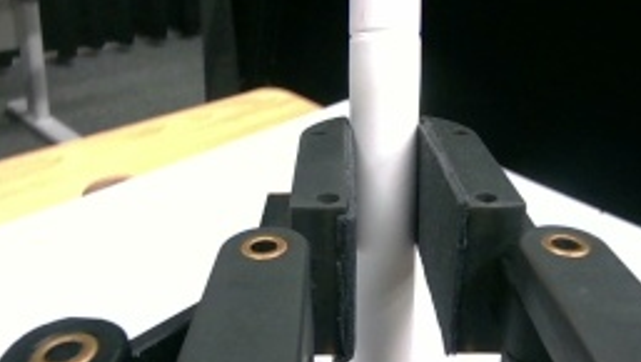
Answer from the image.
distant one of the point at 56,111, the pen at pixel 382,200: The point at 56,111
